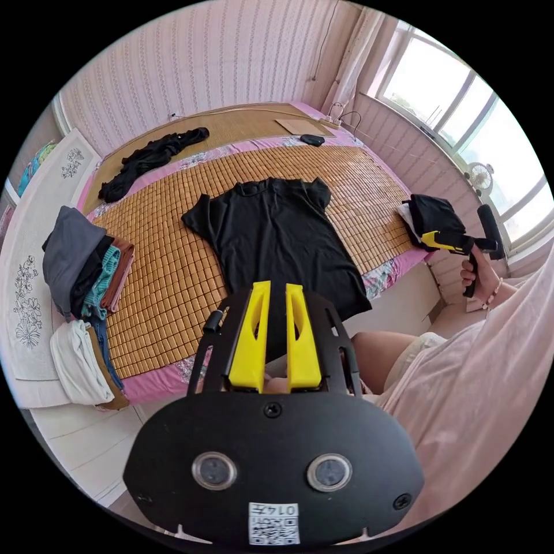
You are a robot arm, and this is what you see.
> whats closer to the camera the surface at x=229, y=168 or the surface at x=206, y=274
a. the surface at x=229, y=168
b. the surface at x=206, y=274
b
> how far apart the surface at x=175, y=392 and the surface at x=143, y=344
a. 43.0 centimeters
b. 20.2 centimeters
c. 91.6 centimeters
b
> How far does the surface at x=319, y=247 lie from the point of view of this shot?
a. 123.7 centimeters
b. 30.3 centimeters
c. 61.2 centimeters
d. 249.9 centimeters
c
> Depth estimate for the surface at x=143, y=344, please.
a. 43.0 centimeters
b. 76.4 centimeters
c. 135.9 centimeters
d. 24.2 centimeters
a
